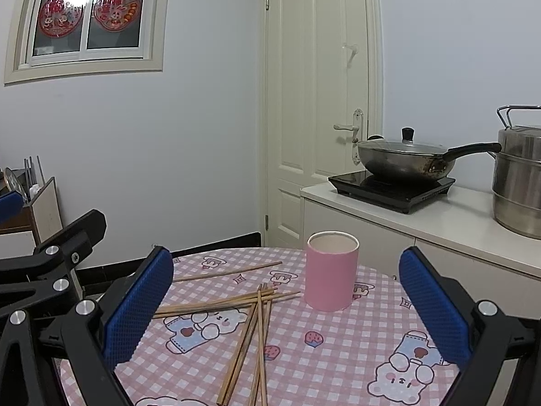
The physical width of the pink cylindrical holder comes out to 0.08 m.
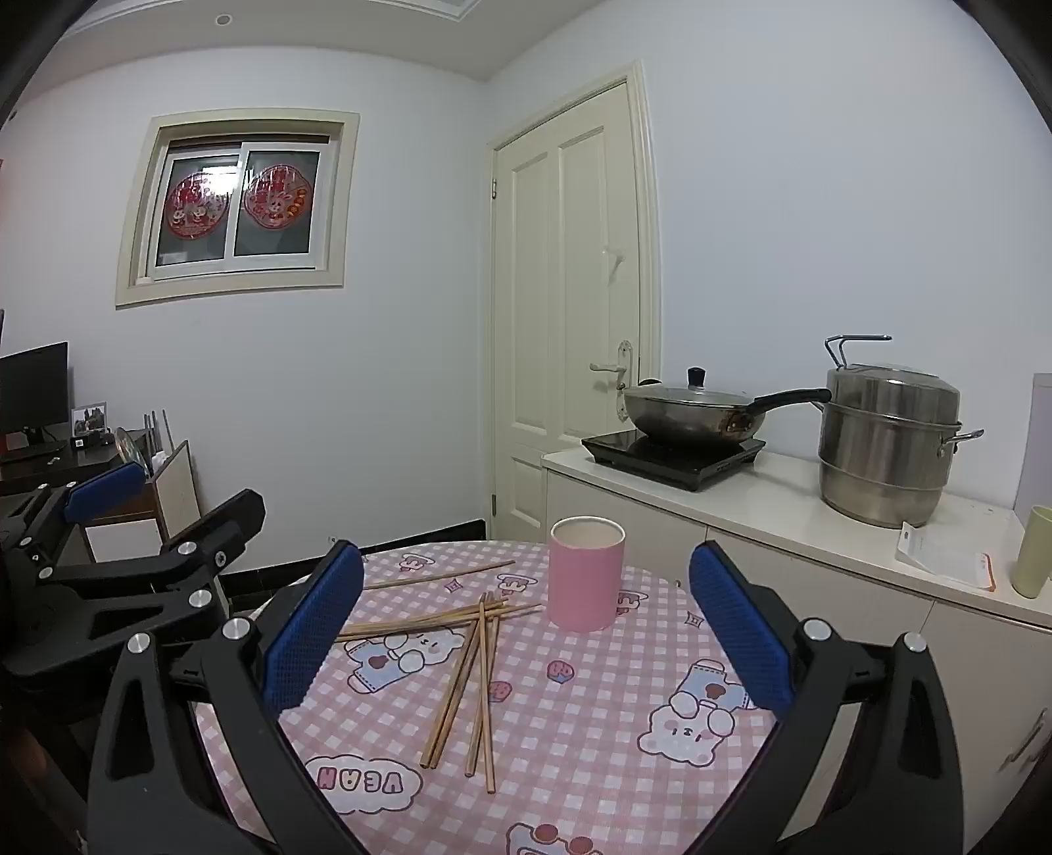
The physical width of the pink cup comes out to 0.08 m.
